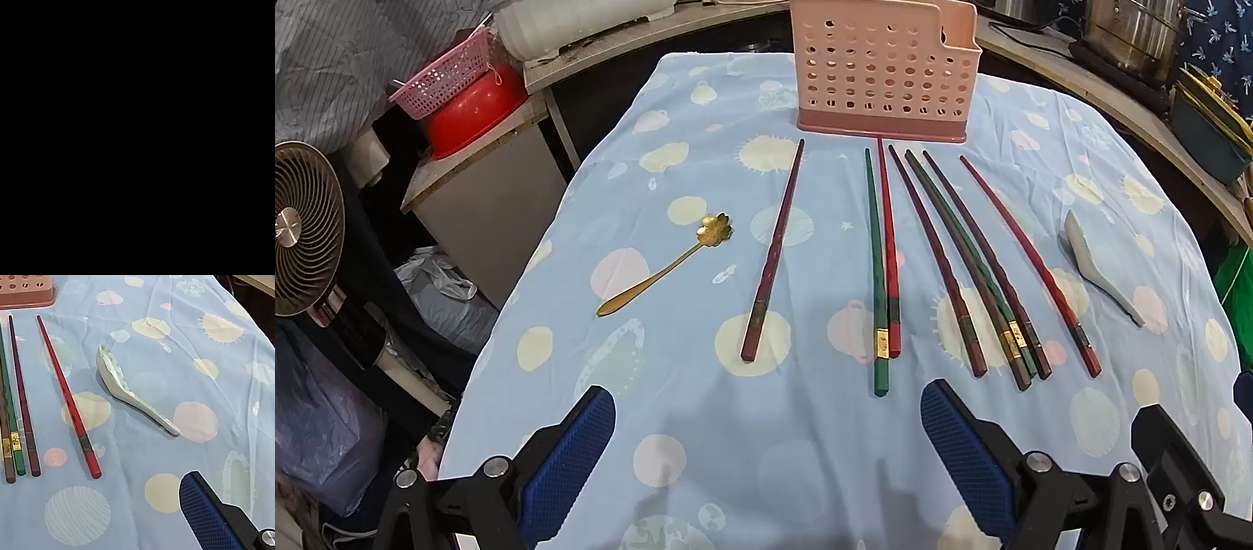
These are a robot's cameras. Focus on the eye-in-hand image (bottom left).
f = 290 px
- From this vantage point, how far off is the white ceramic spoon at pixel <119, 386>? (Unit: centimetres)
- 28.4 centimetres
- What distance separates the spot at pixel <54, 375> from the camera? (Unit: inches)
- 11.6 inches
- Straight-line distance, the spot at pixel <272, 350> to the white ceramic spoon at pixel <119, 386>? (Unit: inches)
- 9.4 inches
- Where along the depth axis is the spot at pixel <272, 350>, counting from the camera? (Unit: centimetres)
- 37.7 centimetres
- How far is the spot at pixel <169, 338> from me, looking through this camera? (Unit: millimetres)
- 364 millimetres
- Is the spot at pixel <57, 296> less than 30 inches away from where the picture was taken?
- Yes
